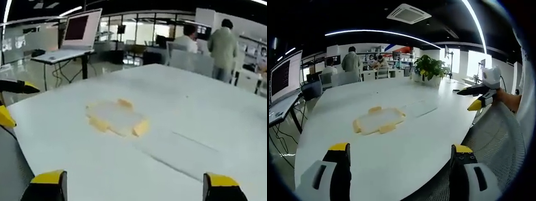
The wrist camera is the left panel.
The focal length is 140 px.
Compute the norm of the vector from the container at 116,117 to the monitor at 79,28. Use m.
0.677m
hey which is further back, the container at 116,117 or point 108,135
The container at 116,117
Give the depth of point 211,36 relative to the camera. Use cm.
219.8cm
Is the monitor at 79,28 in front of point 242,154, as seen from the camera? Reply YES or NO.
NO
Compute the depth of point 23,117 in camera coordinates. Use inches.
14.7in
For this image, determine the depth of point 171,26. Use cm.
451.8cm
